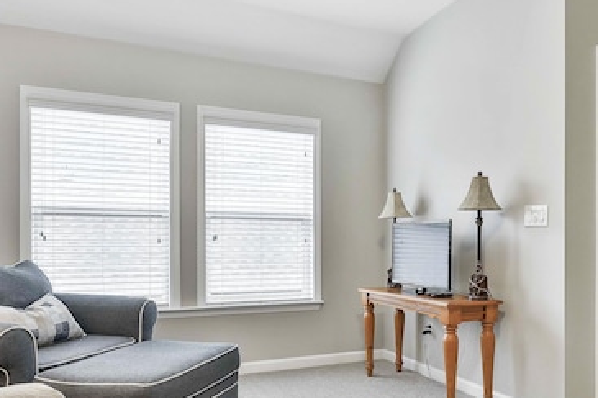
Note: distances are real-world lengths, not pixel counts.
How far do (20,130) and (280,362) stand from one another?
244 cm

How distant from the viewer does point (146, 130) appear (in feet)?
13.5

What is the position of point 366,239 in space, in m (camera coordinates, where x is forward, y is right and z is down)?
(4.63, 0.59, 0.36)

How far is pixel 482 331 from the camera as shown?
10.1ft

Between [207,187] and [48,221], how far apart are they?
1076 millimetres

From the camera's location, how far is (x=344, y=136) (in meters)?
4.65

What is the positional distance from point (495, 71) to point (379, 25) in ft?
4.18

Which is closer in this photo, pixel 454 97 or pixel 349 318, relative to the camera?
pixel 454 97

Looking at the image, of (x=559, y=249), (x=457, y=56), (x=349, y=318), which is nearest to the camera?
(x=559, y=249)

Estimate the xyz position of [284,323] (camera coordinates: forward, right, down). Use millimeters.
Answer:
(4317, -108, 1006)

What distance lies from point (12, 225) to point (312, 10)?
2541 mm

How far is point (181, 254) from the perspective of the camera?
4.10m

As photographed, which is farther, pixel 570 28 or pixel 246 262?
pixel 246 262

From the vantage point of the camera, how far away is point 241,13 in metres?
4.14

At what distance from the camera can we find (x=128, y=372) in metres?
2.49

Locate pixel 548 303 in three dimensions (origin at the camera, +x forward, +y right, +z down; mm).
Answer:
(2832, 1391, 583)

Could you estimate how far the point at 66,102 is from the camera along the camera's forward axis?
395 centimetres

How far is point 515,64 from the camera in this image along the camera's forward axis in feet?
10.6

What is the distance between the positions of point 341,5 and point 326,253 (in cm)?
191

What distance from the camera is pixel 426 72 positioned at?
13.7ft

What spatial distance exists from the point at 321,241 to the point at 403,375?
1.28 m

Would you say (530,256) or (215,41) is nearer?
(530,256)

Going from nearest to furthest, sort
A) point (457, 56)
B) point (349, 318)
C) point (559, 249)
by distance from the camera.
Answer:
point (559, 249) < point (457, 56) < point (349, 318)
